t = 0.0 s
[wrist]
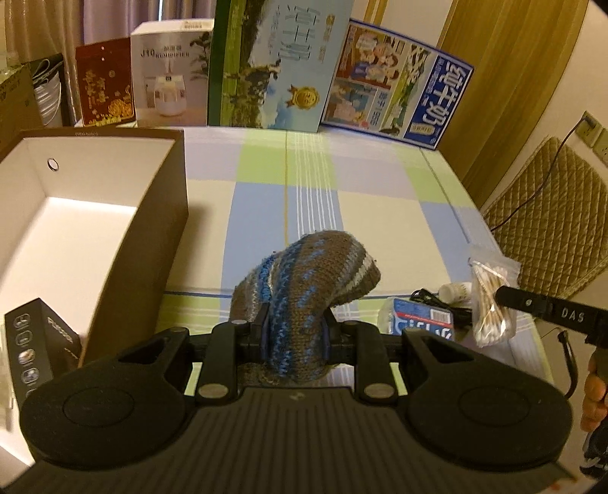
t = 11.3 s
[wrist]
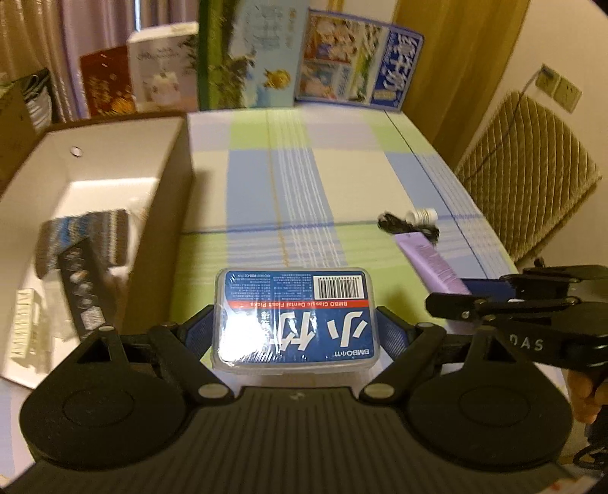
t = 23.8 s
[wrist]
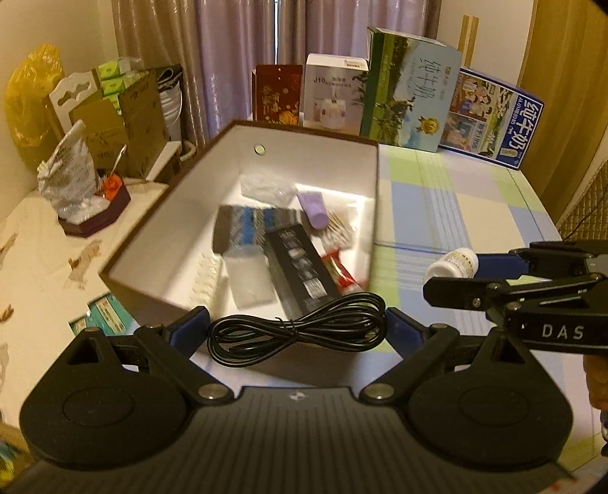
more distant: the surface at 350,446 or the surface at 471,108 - the surface at 471,108
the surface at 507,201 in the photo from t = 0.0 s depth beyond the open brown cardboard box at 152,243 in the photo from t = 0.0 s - 0.528 m
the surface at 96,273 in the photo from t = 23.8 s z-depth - 0.676 m
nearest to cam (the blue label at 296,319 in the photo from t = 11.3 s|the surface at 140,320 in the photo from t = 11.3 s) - the blue label at 296,319 in the photo from t = 11.3 s
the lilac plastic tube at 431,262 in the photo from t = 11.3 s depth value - 0.209 m
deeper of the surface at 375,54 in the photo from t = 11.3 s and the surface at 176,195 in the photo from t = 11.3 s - the surface at 375,54 in the photo from t = 11.3 s
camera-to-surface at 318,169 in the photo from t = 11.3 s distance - 0.458 m
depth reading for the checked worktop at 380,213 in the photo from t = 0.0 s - 0.399 m
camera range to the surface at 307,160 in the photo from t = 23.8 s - 0.469 m
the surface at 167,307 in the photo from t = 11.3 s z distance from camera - 0.266 m
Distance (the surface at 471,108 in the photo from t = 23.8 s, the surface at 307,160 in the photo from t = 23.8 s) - 0.458 m
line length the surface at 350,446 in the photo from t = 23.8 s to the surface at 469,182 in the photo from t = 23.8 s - 0.662 m
